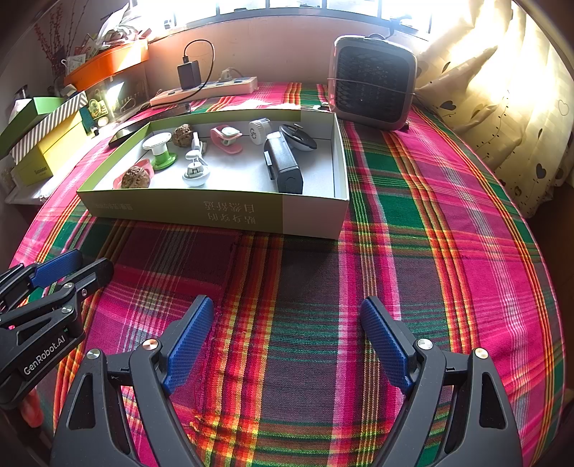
Query: Work out which of the spot at x=236, y=422 and the spot at x=198, y=99 is closer to the camera.
Result: spot at x=236, y=422
Query: If I'm looking through this camera, how far away is the spot at x=268, y=67, in cm?
Result: 44.2
Query: What's the extra depth of the spot at x=324, y=255 beyond the spot at x=181, y=389, in cm?
Result: 5.1
